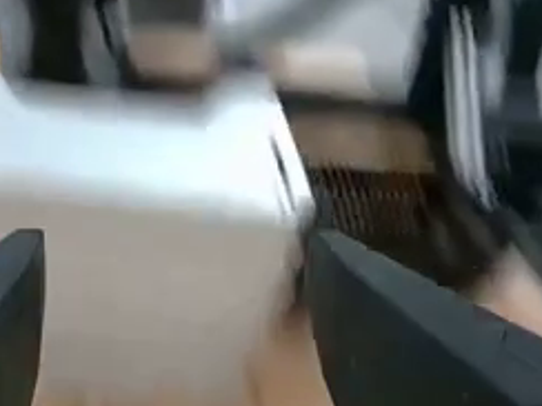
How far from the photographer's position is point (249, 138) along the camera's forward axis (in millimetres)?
424

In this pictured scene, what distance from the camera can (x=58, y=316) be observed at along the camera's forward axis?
1.098 feet

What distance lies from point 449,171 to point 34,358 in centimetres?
61.5

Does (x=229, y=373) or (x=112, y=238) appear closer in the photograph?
(x=112, y=238)

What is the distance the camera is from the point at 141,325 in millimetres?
342

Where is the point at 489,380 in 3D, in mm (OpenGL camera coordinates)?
(19, -16, -71)

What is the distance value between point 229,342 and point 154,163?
0.129 metres

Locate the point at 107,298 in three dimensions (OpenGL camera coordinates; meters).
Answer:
(-0.076, -0.045, -0.331)

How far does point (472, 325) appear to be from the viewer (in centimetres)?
8.2

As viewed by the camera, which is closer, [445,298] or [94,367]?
[445,298]

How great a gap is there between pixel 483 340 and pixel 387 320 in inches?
0.45

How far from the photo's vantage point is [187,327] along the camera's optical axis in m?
0.346

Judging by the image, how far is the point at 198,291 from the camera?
1.102 ft

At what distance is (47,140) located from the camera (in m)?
0.422

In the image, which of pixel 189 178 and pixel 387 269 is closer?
pixel 387 269

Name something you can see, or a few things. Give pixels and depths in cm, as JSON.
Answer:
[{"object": "whites", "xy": [89, 218], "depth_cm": 30.7}]

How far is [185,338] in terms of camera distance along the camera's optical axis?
35.0cm

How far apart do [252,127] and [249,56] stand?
0.301 meters
